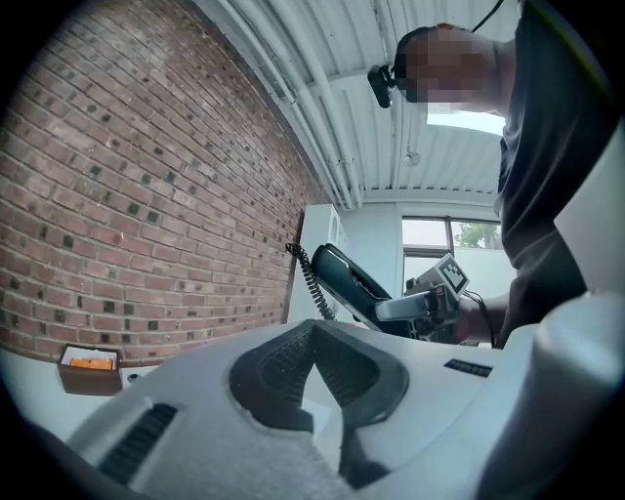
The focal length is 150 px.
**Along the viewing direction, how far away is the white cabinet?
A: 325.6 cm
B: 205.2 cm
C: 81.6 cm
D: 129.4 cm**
D

